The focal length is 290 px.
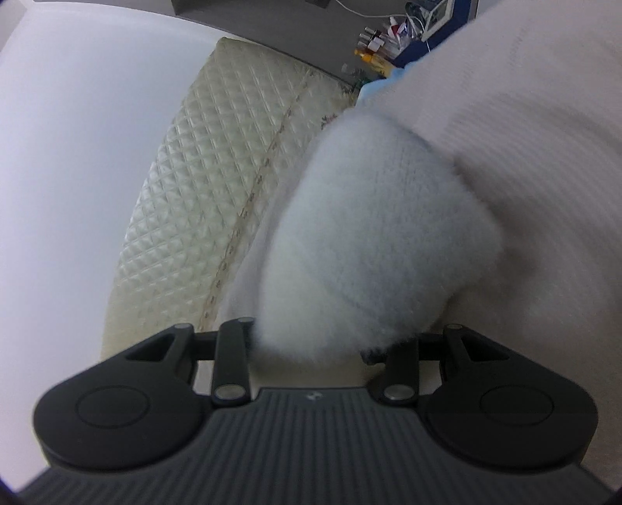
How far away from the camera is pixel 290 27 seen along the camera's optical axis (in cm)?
85.1

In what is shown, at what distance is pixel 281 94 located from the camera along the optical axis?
0.85m

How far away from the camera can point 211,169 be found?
0.84 meters

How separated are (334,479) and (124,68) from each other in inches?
52.96

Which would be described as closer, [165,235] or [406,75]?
[406,75]

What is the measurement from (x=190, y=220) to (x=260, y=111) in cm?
41.5

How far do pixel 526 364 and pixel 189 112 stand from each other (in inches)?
39.70

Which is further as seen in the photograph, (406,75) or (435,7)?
(435,7)

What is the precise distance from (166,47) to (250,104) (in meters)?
0.52

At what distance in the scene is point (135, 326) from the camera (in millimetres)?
877

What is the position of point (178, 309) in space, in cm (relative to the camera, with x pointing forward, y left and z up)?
(88.7, 47.3, -22.9)

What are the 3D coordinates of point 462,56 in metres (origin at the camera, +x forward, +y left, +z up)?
(0.249, -0.167, 0.213)

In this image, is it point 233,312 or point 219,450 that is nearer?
point 219,450

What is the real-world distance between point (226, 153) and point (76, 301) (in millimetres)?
910

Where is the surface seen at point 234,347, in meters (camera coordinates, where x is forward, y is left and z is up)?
(0.079, 0.024, -0.031)

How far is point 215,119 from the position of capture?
32.74 inches

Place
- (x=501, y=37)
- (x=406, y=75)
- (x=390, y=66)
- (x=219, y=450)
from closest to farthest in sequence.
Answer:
(x=219, y=450) → (x=501, y=37) → (x=406, y=75) → (x=390, y=66)

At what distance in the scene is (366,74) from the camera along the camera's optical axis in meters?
0.91

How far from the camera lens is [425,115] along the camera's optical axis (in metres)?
0.29

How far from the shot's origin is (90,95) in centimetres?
80.3

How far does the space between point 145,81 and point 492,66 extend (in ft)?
3.82

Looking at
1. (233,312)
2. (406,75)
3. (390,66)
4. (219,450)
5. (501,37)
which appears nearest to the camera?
(219,450)

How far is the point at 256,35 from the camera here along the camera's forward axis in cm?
83.3
